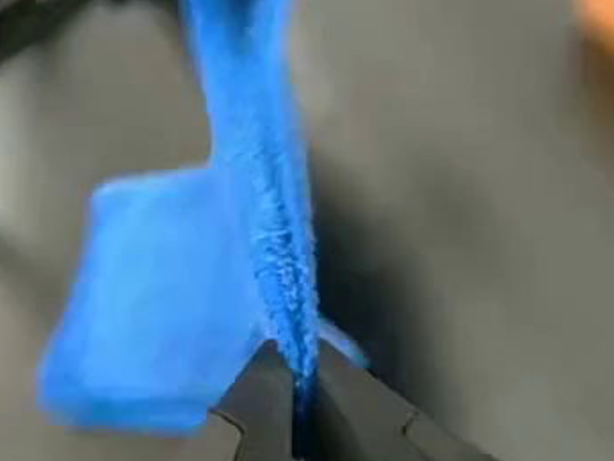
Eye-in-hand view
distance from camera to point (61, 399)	25.3 centimetres
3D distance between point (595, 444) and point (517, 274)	6.2 centimetres
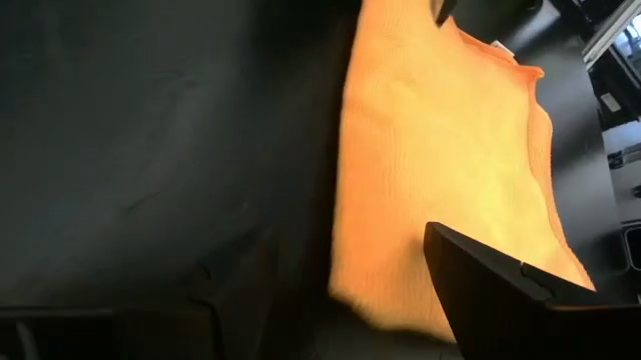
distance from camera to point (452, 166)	16.1 centimetres
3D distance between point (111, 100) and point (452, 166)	14.4 centimetres
